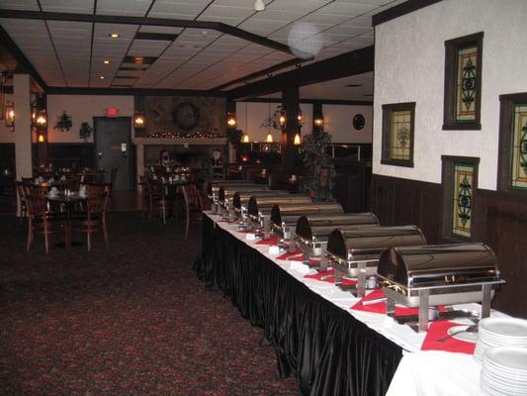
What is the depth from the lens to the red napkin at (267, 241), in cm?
418.6
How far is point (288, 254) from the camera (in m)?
3.70
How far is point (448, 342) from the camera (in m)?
2.11
